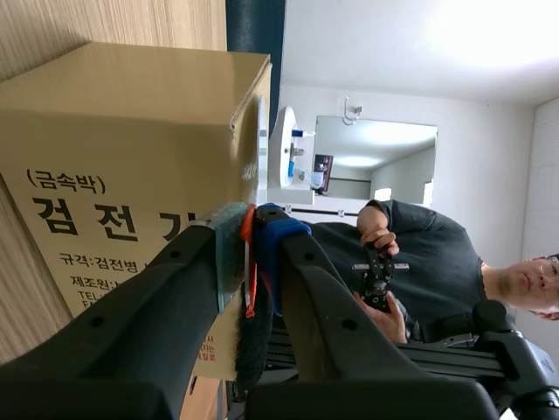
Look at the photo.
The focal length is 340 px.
Prompt: Tell me if the glaring ceiling light near (489, 34) is farther away than the surface at (542, 190).
Response: nope

Prompt: Tell me if the surface at (54, 247) is farther away than the surface at (123, 201).
Response: yep

Prompt: Tell me if the surface at (318, 108) is farther away than the surface at (244, 94).
Response: yep

Prompt: Tell me if the surface at (503, 202) is farther away than the surface at (541, 360).
Response: yep

